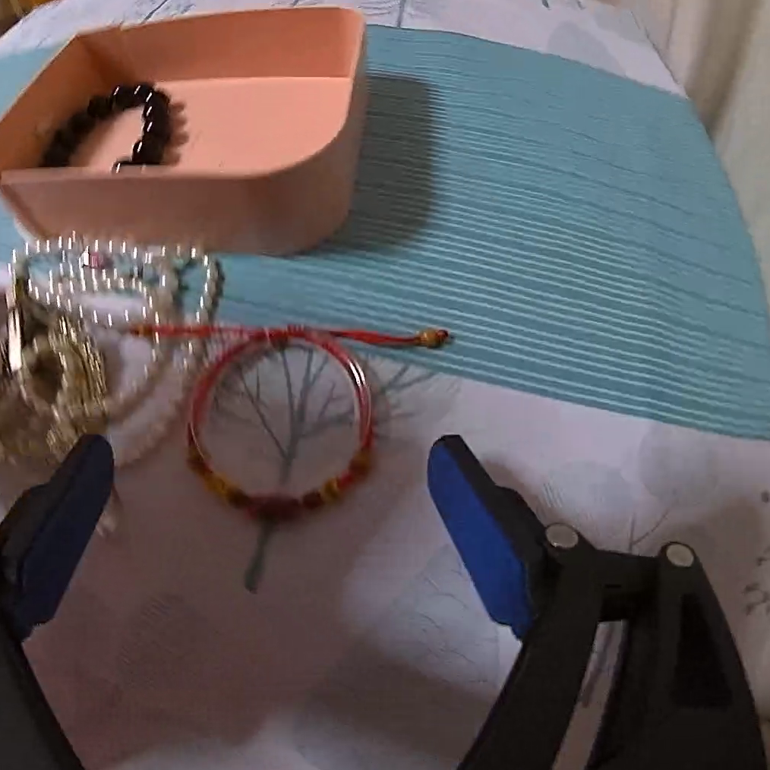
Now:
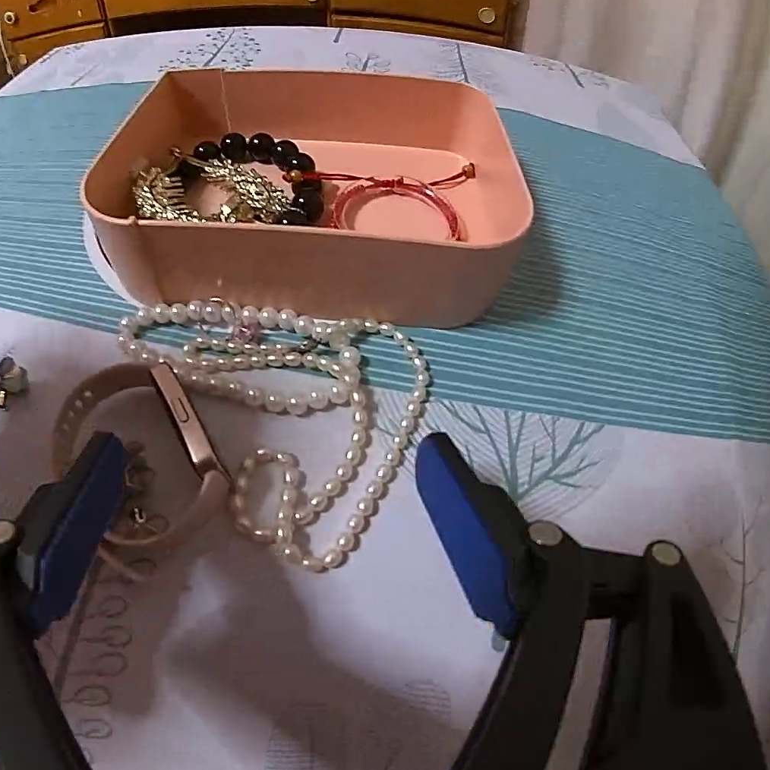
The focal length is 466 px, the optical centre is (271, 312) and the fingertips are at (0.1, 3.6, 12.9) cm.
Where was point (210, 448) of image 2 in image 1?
[27, 358]
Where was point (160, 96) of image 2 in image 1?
[68, 58]
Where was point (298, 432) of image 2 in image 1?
[113, 348]
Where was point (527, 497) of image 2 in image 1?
[313, 440]
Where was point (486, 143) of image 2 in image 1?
[343, 66]
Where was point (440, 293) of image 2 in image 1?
[248, 221]
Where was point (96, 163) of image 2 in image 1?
out of view
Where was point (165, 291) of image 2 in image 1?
[43, 230]
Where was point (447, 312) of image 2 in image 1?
[262, 239]
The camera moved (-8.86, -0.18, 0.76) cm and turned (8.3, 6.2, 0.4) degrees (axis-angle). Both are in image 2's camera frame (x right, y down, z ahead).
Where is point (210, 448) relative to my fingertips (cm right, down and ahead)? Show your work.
In image 1: (27, 358)
Lens distortion: too large to triangulate
Estimated depth ≈ 13.0 cm
Right of the camera = (x - centre x) × depth / focal length = (210 - 271) × 13.0 / 466 = -1.7 cm
Down from the camera = (y - centre y) × depth / focal length = (448 - 312) × 13.0 / 466 = 3.8 cm
Offset = (right, down, depth) - fingertips = (-1.7, 3.8, 13.0) - (0.1, 3.6, 12.9) = (-1.8, 0.2, 0.1) cm
Would the fingertips close on that exact spot? yes
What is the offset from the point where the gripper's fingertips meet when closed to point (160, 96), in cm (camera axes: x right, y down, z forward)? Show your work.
In image 1: (68, 58)
Lens distortion: too large to triangulate
Estimated depth ≈ 22.8 cm
Right of the camera ≈ -6.0 cm
Down from the camera ≈ -11.7 cm
Offset = (right, down, depth) - fingertips = (-6.0, -11.7, 22.8) - (0.1, 3.6, 12.9) = (-6.1, -15.3, 9.9) cm
Would the fingertips close on that exact spot? no
